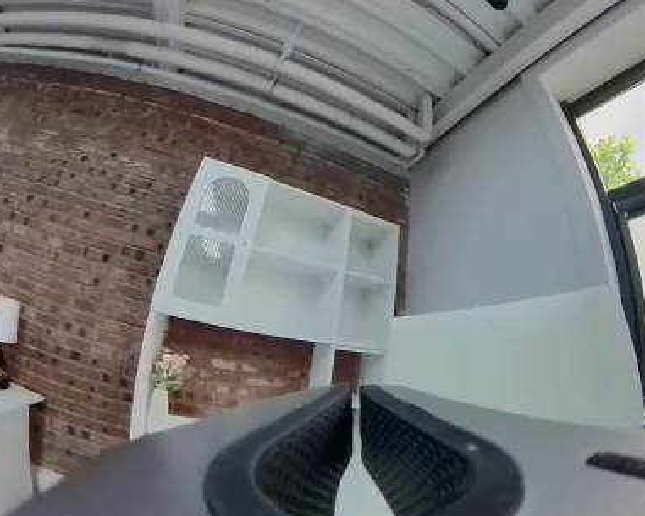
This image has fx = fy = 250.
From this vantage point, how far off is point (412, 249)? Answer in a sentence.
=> Point (412, 249) is at a depth of 173.9 centimetres.
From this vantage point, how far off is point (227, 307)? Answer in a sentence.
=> Point (227, 307) is at a depth of 91.9 centimetres.
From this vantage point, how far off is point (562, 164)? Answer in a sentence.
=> Point (562, 164) is at a depth of 81.7 centimetres.
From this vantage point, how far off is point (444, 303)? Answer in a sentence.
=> Point (444, 303) is at a depth of 134.9 centimetres.
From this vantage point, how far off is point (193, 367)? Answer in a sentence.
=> Point (193, 367) is at a depth of 108.8 centimetres.
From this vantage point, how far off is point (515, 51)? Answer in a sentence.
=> Point (515, 51) is at a depth of 98.1 centimetres.
